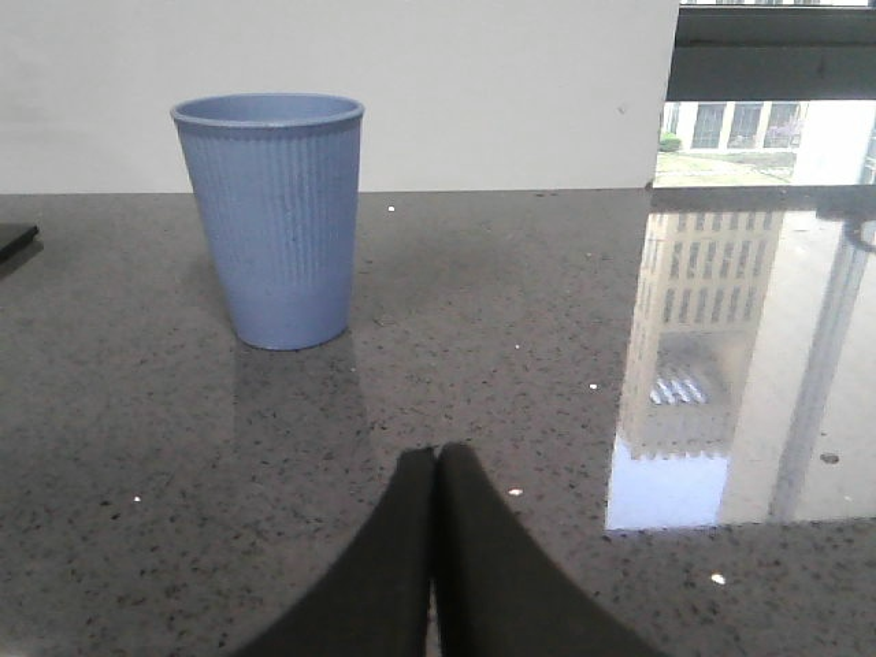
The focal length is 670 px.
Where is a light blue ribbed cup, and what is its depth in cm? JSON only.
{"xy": [271, 158], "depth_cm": 26.3}
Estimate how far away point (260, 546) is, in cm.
20.7
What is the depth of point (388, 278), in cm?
40.1
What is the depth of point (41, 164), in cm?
53.7
